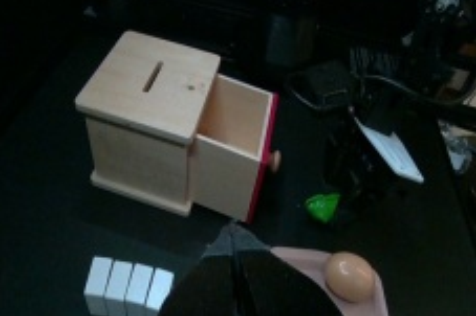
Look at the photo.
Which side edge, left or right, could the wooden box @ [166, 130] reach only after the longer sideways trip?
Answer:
right
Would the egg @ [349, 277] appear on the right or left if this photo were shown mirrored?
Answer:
left
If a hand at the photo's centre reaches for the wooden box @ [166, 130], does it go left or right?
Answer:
left
